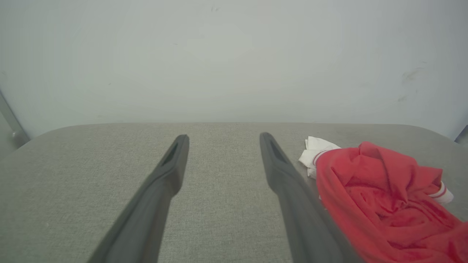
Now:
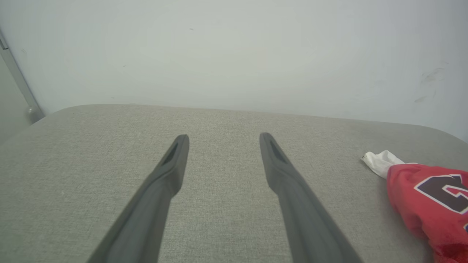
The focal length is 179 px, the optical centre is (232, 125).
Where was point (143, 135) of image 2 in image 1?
[129, 156]
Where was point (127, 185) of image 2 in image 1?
[114, 211]
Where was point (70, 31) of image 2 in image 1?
[52, 52]
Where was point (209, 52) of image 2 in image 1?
[195, 65]
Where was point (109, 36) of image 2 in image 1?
[92, 55]
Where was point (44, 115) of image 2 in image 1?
[29, 139]
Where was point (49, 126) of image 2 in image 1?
[32, 153]
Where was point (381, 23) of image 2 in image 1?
[360, 29]
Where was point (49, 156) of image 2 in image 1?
[33, 185]
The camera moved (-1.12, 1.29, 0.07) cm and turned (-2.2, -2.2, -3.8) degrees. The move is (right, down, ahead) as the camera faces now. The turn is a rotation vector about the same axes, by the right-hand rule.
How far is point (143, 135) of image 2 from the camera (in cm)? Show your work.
In image 1: (129, 156)
Lens distortion: small
Without the rotation = (129, 156) rotated by (2.2, 2.2, 3.8) degrees = (137, 142)
Disparity in y = 142 - 135 = 7 px, too small to triangulate
Depth by eye ~ 32.4 cm
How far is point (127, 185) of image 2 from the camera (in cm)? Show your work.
In image 1: (114, 211)
Lens distortion: small
Without the rotation = (114, 211) rotated by (2.2, 2.2, 3.8) degrees = (120, 193)
Disparity in y = 193 - 185 = 8 px, too small to triangulate
Depth by eye ~ 23.3 cm
